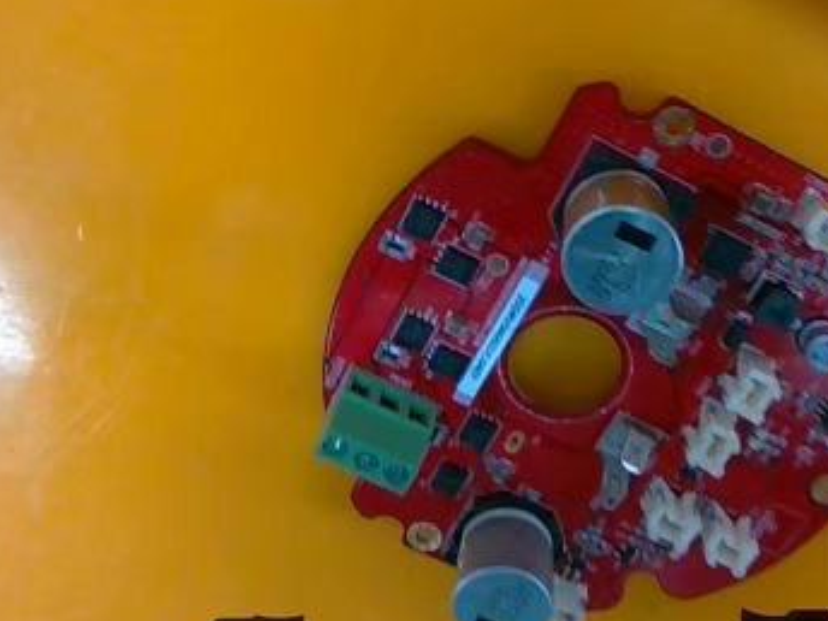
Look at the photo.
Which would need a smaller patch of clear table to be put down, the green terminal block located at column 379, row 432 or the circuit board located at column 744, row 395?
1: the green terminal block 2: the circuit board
1
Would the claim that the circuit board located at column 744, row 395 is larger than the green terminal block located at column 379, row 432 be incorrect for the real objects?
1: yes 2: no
2
